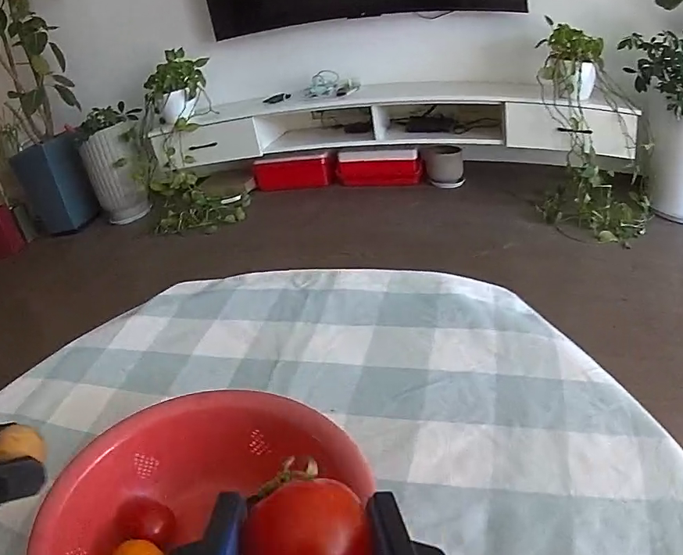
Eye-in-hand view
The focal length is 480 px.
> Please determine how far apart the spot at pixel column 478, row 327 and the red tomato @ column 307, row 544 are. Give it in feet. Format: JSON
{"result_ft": 1.1}
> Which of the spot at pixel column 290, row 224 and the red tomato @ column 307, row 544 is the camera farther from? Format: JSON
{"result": "spot at pixel column 290, row 224"}
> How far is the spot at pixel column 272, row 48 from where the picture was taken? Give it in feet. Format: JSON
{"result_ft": 6.6}
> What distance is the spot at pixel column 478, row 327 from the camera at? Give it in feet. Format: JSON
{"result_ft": 1.3}
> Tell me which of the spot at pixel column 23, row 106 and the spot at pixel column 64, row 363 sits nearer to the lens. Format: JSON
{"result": "spot at pixel column 64, row 363"}
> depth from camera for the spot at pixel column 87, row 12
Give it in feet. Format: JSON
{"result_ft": 6.5}
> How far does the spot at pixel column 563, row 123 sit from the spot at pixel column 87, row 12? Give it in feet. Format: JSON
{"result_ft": 7.4}
